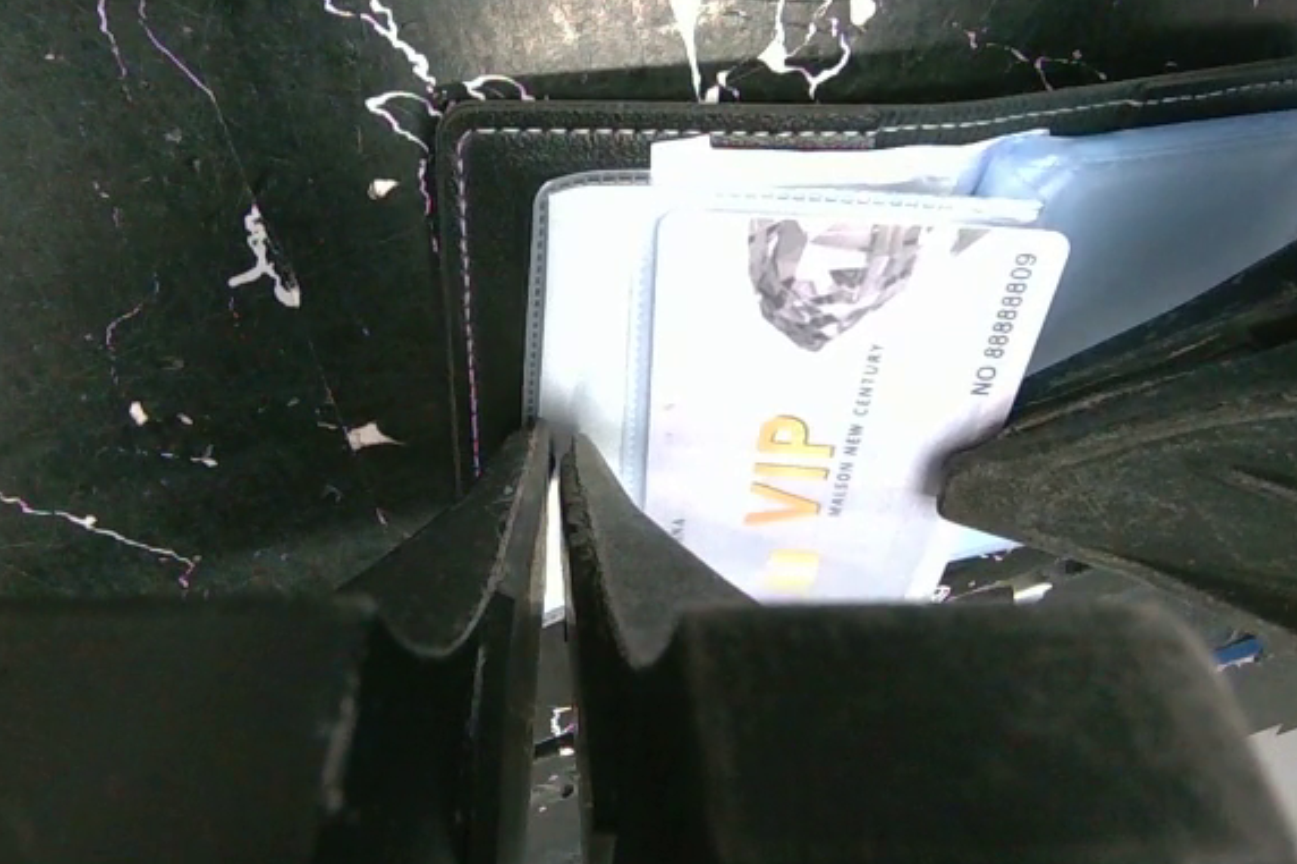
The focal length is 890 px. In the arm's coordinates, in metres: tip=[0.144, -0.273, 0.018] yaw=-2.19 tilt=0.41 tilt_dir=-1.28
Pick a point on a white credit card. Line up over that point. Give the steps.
White credit card: at (846, 343)
Where the gripper would land: (545, 436)
Gap right in the picture ~ 0.045 m
Gap up in the picture ~ 0.021 m
Picture right, in the arm's axes = (cos(yaw), sin(yaw)) = (cos(-2.19), sin(-2.19)) = (-0.580, -0.814)
Picture up, in the arm's axes = (-sin(yaw), cos(yaw)) = (0.814, -0.580)
Move = gap right * picture right + gap up * picture up = 0.045 * (-0.580, -0.814) + 0.021 * (0.814, -0.580) = (-0.009, -0.049) m
Goal = tip + move = (0.144, -0.273) + (-0.009, -0.049) = (0.135, -0.322) m
Length of the move = sqrt((-0.009)**2 + (-0.049)**2) = 0.050 m
Lined up before the move (within 0.02 m)? 0.050 >= 0.02, so no
